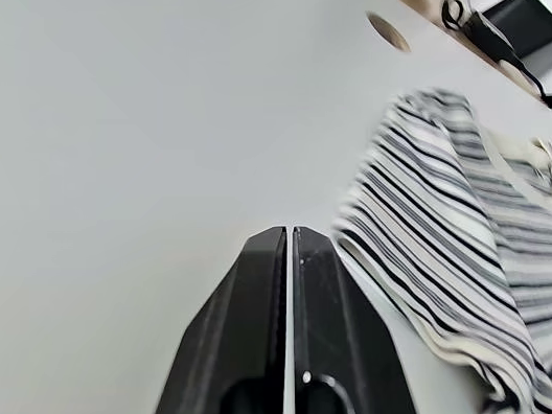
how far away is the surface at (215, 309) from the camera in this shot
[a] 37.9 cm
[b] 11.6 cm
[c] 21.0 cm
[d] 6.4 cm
[d]
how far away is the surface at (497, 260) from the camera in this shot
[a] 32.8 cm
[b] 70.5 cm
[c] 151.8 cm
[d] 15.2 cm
[d]
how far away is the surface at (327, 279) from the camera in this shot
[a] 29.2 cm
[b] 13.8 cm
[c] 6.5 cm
[c]
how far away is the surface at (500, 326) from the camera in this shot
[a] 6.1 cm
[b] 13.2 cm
[b]
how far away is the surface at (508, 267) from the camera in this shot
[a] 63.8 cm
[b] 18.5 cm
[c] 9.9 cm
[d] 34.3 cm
[b]
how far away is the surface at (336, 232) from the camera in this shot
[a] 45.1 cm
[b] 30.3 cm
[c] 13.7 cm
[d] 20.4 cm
[c]
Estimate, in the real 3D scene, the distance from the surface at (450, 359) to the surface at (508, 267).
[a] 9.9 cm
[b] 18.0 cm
[a]
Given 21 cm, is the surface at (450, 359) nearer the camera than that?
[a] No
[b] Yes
[b]
